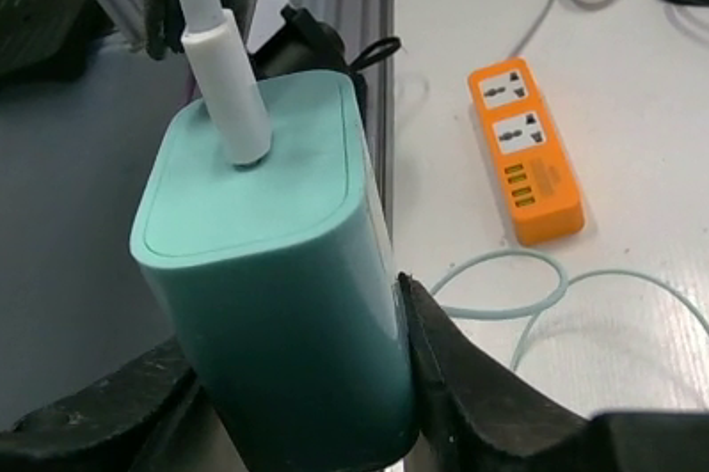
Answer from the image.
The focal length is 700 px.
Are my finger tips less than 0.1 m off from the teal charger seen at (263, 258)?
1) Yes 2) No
1) Yes

